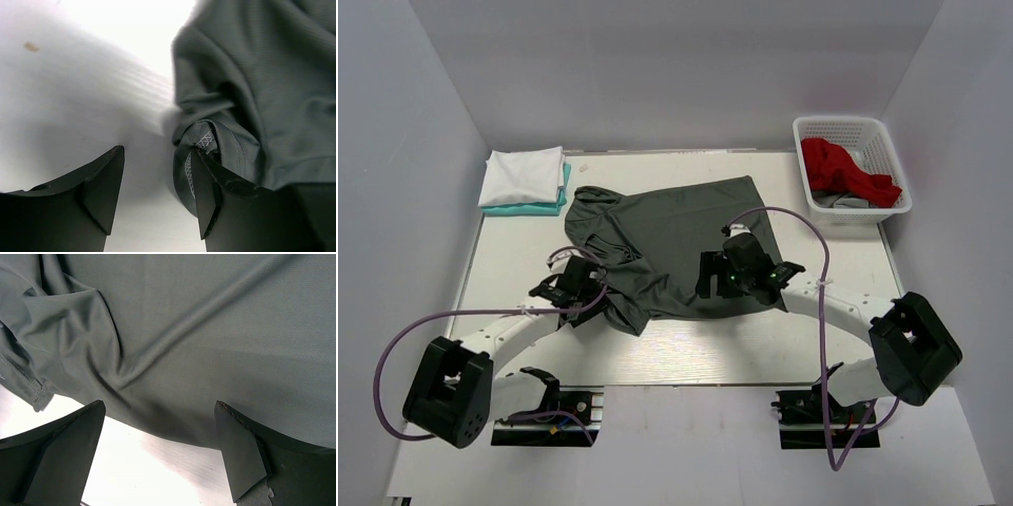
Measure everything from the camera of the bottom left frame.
The cloth near (210, 333) within 4.8 centimetres of the fingers' ends? Yes or no?
Answer:
no
